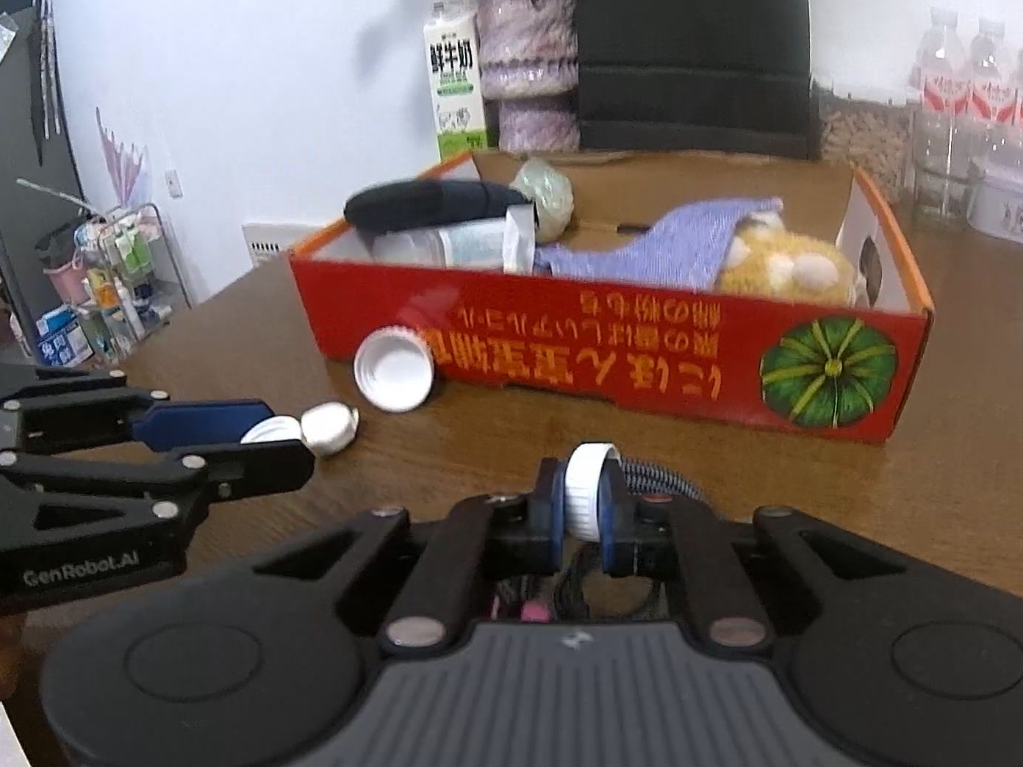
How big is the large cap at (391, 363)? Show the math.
Actual size ≈ 4.4 cm
Edge pixels: (380, 329), (408, 411)
Size in pixels = √((408 - 380)² + (411 - 329)²) = 87 px
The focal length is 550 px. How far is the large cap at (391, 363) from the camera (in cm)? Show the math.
Distance from the camera = focal length × actual size / size in pixels = 550 × 4.4 / 87 = 27.8 cm
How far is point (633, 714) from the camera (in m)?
0.043
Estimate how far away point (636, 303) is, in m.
0.220
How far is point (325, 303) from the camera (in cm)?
28.5
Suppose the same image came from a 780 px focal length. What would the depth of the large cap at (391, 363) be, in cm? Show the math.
Distance from the camera = focal length × actual size / size in pixels = 780 × 4.4 / 87 = 39.4 cm
